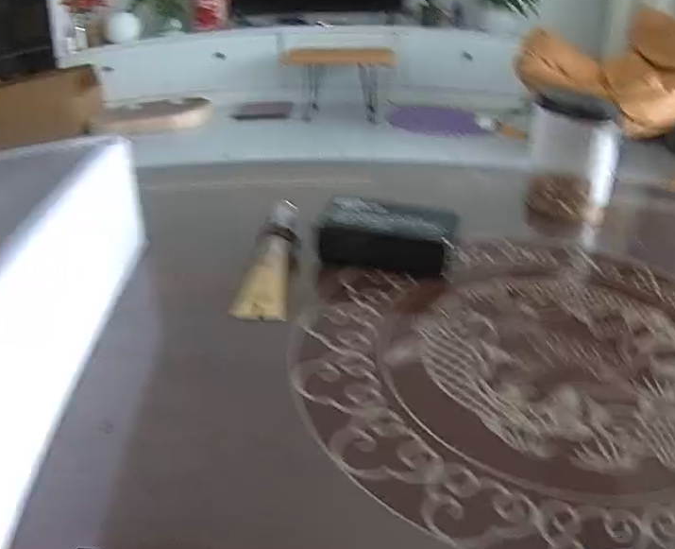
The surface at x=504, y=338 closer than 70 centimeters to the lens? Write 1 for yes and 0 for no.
1
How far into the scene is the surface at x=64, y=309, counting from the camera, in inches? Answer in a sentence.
The distance from the camera to the surface at x=64, y=309 is 13.3 inches.
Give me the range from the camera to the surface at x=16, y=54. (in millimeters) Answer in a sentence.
The surface at x=16, y=54 appears at a camera distance of 2775 millimeters.
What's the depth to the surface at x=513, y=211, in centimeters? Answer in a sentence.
Seen from the camera, the surface at x=513, y=211 lies at a depth of 55.6 centimeters.
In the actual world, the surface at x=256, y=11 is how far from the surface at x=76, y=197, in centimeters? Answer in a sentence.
The surface at x=76, y=197 lies at a distance from the surface at x=256, y=11 of about 276.7 centimeters.
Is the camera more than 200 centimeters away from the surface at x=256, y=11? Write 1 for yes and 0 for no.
1
